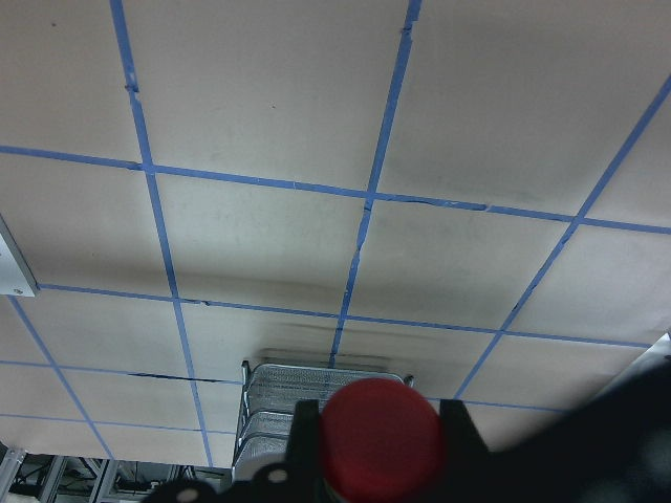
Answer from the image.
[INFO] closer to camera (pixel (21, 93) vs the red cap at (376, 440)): The red cap at (376, 440).
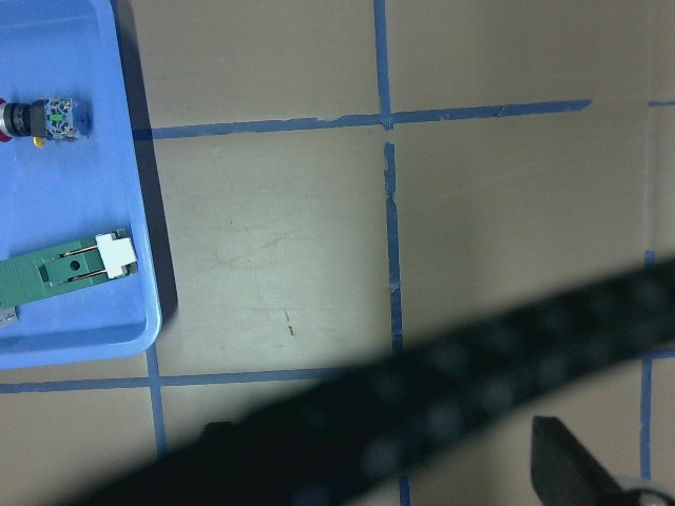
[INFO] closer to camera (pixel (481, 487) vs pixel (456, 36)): Pixel (456, 36).
